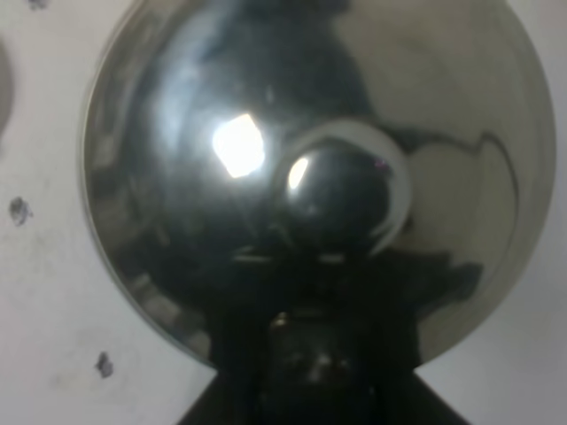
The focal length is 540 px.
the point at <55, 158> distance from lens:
27.1 centimeters
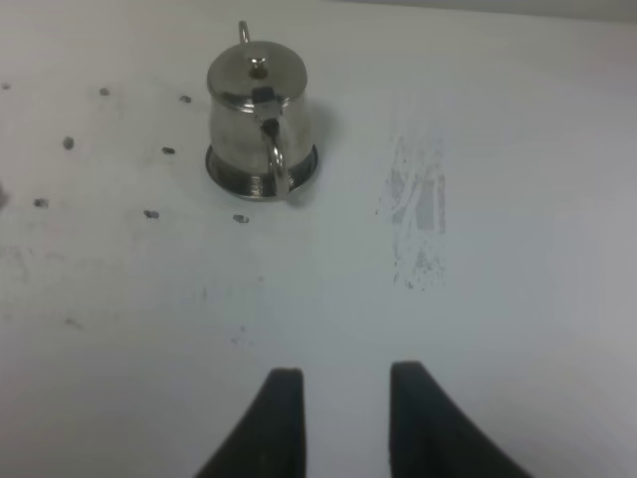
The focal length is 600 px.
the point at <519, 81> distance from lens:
59.8 centimeters
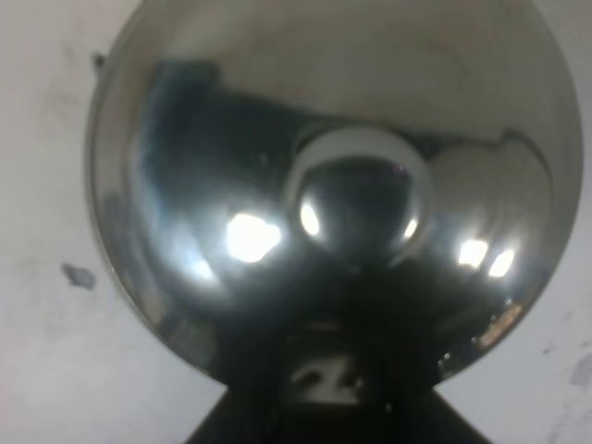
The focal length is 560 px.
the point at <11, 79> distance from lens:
19.8 centimeters
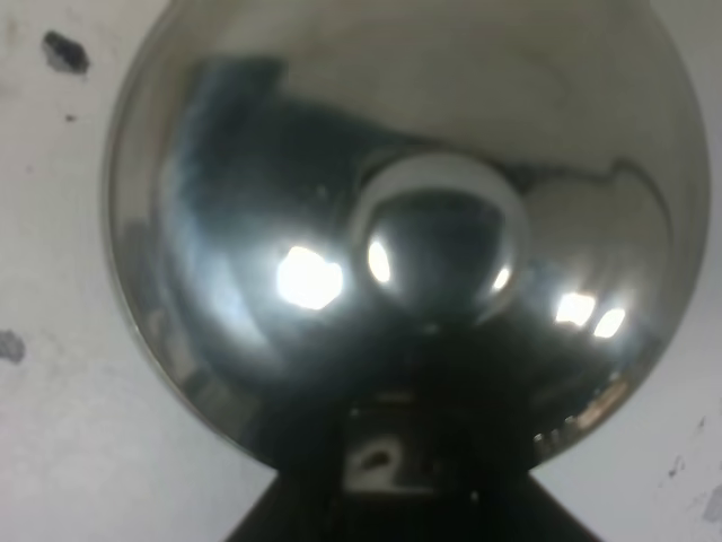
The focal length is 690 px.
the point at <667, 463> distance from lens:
18.8 centimeters
